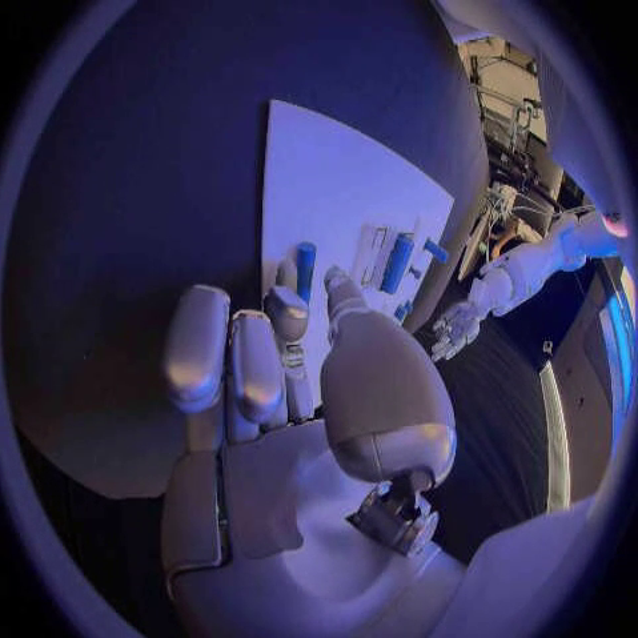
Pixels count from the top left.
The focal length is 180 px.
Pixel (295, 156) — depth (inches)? about 3.9 in
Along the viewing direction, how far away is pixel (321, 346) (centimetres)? about 24.3 cm
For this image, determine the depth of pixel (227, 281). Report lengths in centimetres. about 11.9 cm
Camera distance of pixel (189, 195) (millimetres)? about 76 mm
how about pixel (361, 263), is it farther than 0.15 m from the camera yes
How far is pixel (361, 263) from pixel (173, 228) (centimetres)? about 17.9 cm
